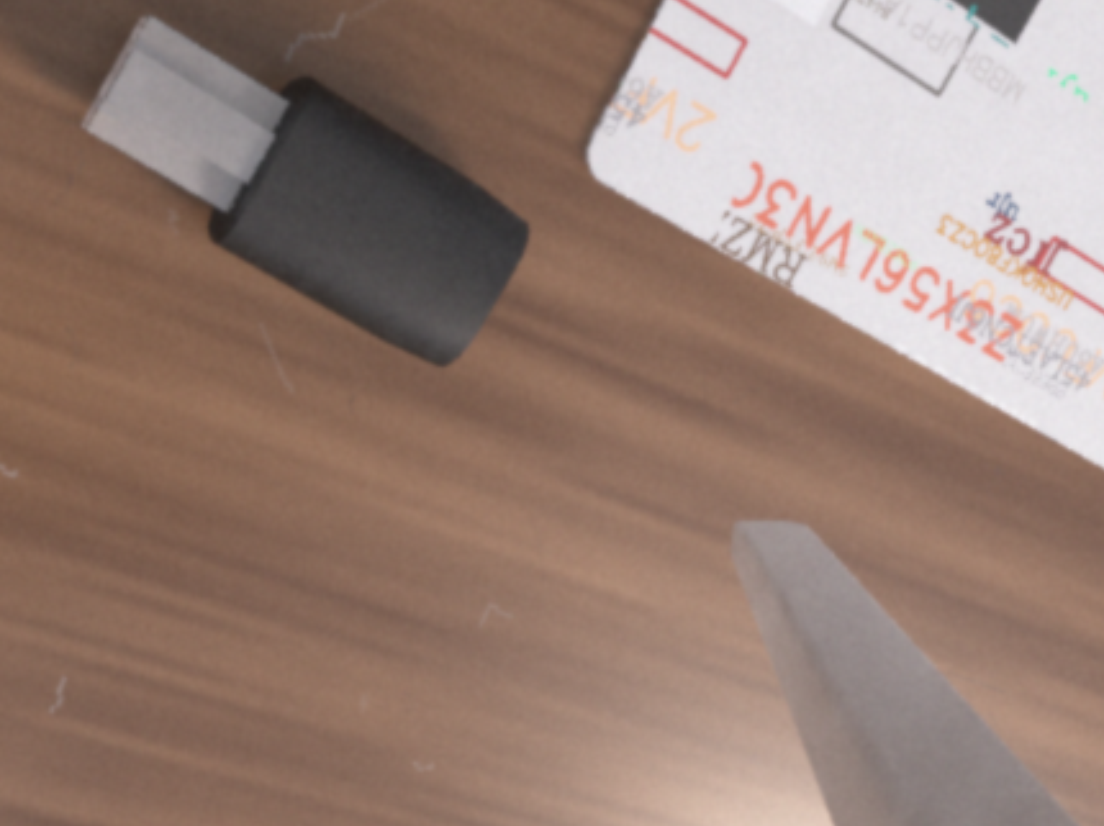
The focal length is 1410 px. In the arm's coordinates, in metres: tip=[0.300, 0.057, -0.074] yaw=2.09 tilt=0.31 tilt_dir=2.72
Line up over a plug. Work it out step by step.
Plug: pixel (317, 193)
Spot straight below the gripper: (257, 484)
Error right in the picture ≈ 0.005 m
Error up in the picture ≈ 0.032 m
Picture right, in the arm's axes = (cos(yaw), sin(yaw)) = (cos(2.09), sin(2.09)) = (-0.496, 0.868)
Picture up, in the arm's axes = (-sin(yaw), cos(yaw)) = (-0.868, -0.496)
Move = error right × picture right + error up × picture up = 0.005 × (-0.496, 0.868) + 0.032 × (-0.868, -0.496) = (-0.030, -0.012) m
Goal = tip + move = (0.300, 0.057) + (-0.030, -0.012) = (0.270, 0.045) m
Length of the move = √((-0.030)² + (-0.012)²) = 0.032 m
Already lined up (within 0.02 m)? 0.032 ≥ 0.02, so no
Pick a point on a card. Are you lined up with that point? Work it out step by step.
Card: pixel (946, 175)
Spot straight below the gripper: (257, 484)
Error right in the picture ≈ 0.080 m
Error up in the picture ≈ 0.029 m
Picture right, in the arm's axes = (cos(yaw), sin(yaw)) = (cos(2.09), sin(2.09)) = (-0.496, 0.868)
Picture up, in the arm's axes = (-sin(yaw), cos(yaw)) = (-0.868, -0.496)
Move = error right × picture right + error up × picture up = 0.080 × (-0.496, 0.868) + 0.029 × (-0.868, -0.496) = (-0.065, 0.055) m
Goal = tip + move = (0.300, 0.057) + (-0.065, 0.055) = (0.235, 0.112) m
Length of the move = √((-0.065)² + 0.055²) = 0.085 m
Lined up (within 0.02 m)? 0.085 ≥ 0.02, so no
